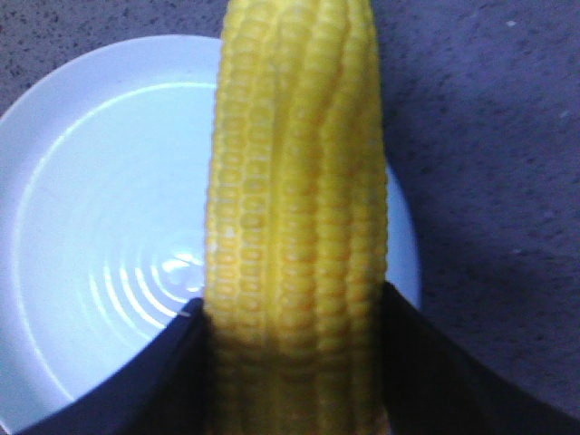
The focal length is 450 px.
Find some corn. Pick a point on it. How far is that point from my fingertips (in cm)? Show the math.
Where the fingertips would meet: at (298, 329), depth: about 11.7 cm
Corn: at (296, 212), depth: about 9.7 cm
Forward = object depth - fingertip depth = 9.7 - 11.7 = -2.0 cm
Right of the fingertips: about -0.1 cm
Down from the fingertips: about -3.1 cm
Total distance = sqrt(forward^2 + right^2 + down^2) = sqrt((-2.0)^2 + (-0.1)^2 + (-3.1)^2) = 3.7 cm
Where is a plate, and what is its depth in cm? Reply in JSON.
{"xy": [105, 140], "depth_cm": 19.5}
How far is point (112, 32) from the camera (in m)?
0.203
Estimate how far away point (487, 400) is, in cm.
6.8
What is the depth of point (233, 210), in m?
0.101
